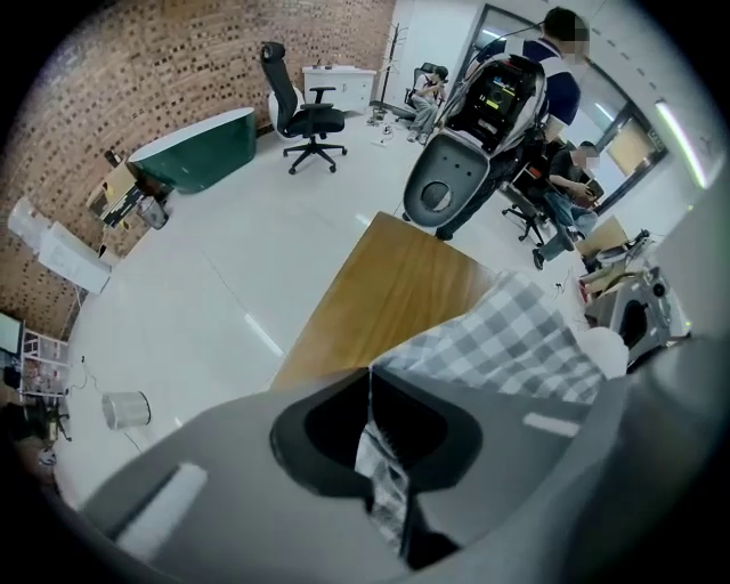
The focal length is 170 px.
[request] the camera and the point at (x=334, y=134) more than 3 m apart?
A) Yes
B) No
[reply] B
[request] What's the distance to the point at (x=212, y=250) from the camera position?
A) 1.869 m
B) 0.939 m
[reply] B
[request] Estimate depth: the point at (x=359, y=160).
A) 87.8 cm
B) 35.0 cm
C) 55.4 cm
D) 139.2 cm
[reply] D
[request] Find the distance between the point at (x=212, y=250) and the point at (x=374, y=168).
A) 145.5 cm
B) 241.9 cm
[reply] A
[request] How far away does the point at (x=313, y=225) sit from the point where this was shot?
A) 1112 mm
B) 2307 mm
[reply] A
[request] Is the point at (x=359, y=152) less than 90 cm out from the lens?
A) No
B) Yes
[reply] A
